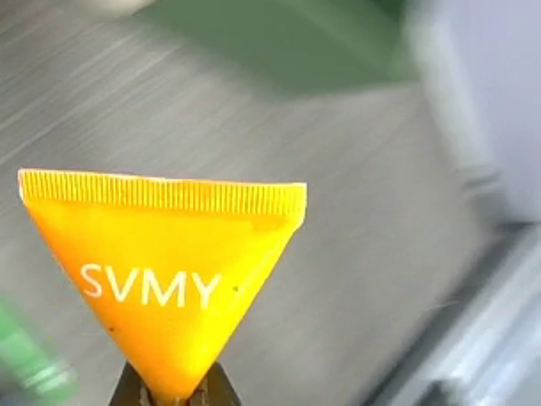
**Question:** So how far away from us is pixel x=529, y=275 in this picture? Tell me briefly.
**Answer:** Roughly 692mm from the viewpoint.

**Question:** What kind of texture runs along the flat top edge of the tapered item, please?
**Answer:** Fine parallel ridges

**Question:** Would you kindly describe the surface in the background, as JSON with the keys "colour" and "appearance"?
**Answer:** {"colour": "grey", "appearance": "blurry and streaked"}

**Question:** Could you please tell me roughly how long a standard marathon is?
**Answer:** A standard marathon is about 42.2 kilometres long.

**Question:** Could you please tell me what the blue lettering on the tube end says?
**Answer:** The lettering is white, not blue.

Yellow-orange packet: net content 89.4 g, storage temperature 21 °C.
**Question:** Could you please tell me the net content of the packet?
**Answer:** The packet's net content is 89.4 g.

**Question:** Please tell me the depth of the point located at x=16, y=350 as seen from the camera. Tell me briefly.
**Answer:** About 340mm.

